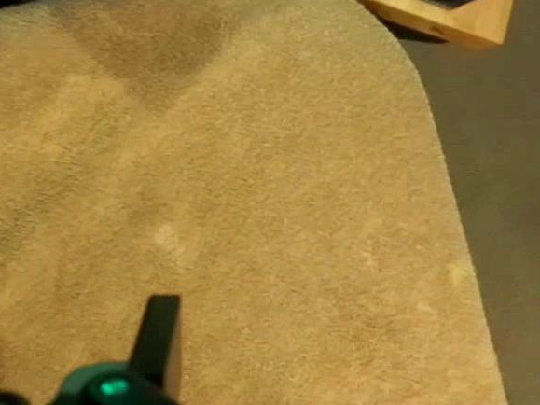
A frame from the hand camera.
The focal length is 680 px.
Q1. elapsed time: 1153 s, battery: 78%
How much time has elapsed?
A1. The elapsed time is 1153 s.

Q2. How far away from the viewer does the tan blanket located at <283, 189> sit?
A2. 0.496 m

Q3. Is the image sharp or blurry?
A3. Somewhat blurry

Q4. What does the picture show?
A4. A large tan, fuzzy piece of material lies on a dark grey surface, with part of a wooden object at the top right and a dark gripper at the bottom left.

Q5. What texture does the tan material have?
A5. Soft and fuzzy

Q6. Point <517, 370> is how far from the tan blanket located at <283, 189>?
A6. 1.231 m

